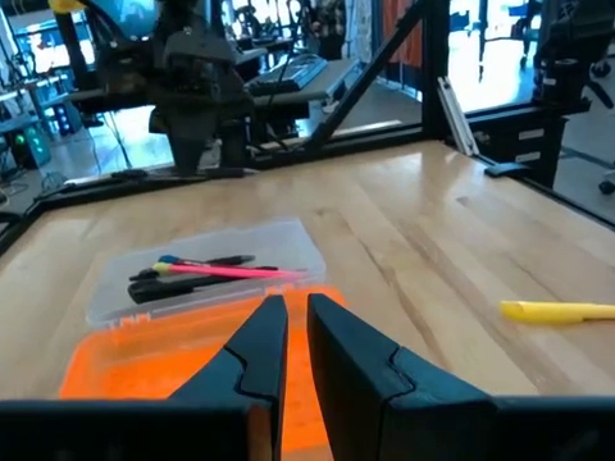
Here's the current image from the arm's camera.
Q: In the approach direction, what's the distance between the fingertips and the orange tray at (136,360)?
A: 19.2 cm
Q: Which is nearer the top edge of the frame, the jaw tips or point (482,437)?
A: The jaw tips
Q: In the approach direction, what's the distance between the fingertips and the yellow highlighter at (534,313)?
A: 17.5 cm
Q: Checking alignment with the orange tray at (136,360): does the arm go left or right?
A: Left
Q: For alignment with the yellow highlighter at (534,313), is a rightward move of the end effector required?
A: Yes
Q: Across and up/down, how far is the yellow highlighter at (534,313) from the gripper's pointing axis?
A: Right: 20.0 cm / down: 10.6 cm
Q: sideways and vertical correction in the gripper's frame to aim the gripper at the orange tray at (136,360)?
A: Left: 11.0 cm / down: 16.2 cm
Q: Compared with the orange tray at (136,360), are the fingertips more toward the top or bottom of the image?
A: Top
